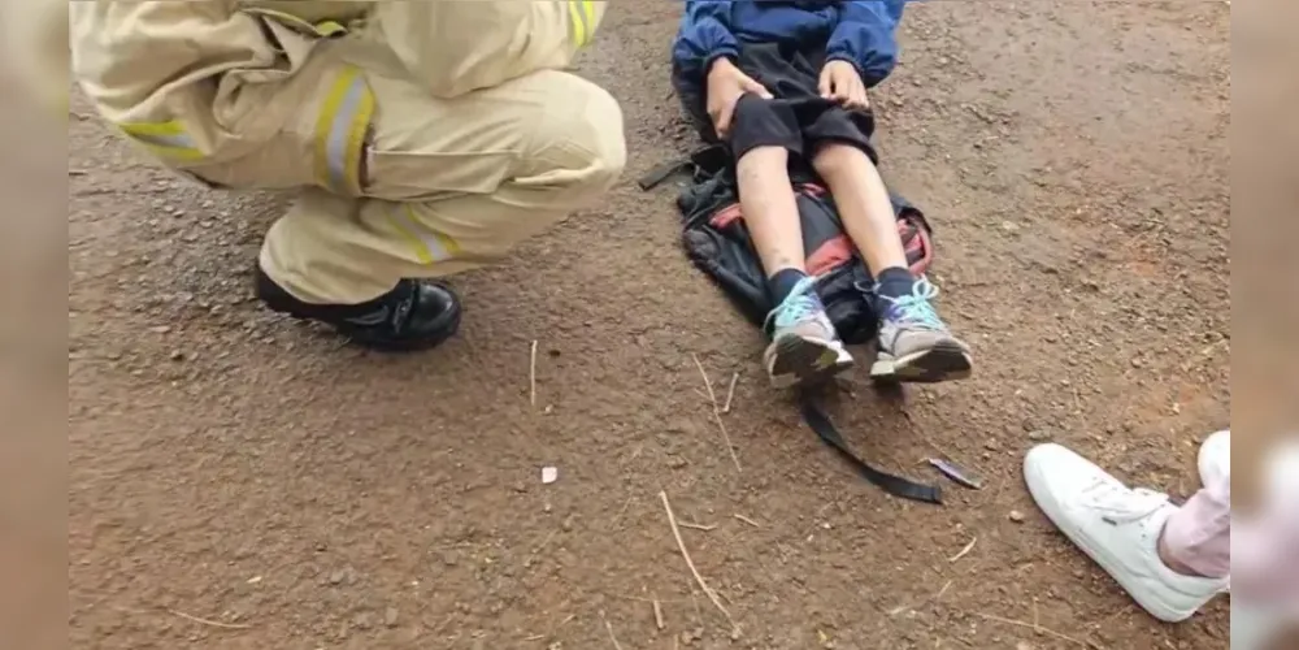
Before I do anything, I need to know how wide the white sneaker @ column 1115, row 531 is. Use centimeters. Around 10.9 centimeters.
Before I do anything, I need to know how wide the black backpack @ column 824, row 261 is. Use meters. Around 0.270 meters.
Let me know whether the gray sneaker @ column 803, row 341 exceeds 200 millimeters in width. Nope.
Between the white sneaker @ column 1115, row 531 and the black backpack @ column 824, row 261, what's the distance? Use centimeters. Around 56.0 centimeters.
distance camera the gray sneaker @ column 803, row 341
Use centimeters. Around 234.2 centimeters.
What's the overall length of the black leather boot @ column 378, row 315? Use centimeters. Around 25.4 centimeters.
